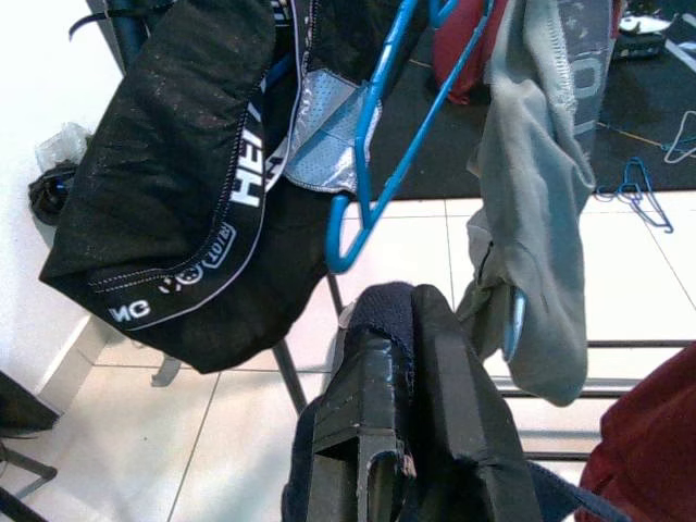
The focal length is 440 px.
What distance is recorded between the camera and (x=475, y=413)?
2.51 inches

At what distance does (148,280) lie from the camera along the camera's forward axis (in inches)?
10.45

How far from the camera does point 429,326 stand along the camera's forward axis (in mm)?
80

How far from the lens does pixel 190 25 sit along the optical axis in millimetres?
227

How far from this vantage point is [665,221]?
1128mm

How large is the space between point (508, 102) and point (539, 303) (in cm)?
9.9

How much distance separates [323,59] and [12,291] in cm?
89.3

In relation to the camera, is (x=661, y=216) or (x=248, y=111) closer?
(x=248, y=111)

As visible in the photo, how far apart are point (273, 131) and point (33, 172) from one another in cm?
84.2

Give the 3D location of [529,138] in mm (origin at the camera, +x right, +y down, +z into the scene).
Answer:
(85, -57, 210)

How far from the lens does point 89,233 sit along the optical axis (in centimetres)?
24.5

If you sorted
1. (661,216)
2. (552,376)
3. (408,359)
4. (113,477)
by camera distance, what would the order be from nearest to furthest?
(408,359)
(552,376)
(113,477)
(661,216)

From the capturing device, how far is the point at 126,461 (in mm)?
863

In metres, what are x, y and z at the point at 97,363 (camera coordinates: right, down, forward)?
(-0.595, 0.247, 1.025)

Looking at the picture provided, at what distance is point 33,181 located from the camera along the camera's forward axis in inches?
34.74

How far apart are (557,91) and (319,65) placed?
0.457ft

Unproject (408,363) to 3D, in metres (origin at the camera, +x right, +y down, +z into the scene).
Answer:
(0.010, 0.018, 0.076)

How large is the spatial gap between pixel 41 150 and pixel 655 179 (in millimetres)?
1543

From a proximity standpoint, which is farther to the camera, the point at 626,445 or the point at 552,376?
the point at 626,445

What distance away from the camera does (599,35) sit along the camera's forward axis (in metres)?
0.214

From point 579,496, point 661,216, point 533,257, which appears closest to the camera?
point 579,496

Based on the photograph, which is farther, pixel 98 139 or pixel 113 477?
pixel 113 477

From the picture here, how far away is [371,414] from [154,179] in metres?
0.224
